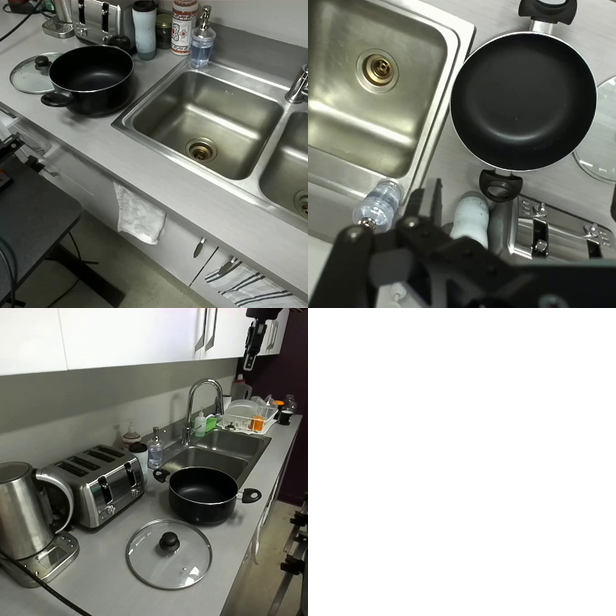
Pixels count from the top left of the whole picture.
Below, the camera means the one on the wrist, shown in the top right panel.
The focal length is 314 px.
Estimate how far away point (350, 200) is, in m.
0.84
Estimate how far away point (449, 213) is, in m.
0.81
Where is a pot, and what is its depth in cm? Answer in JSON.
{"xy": [521, 103], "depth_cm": 64.5}
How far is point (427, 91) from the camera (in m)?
0.86
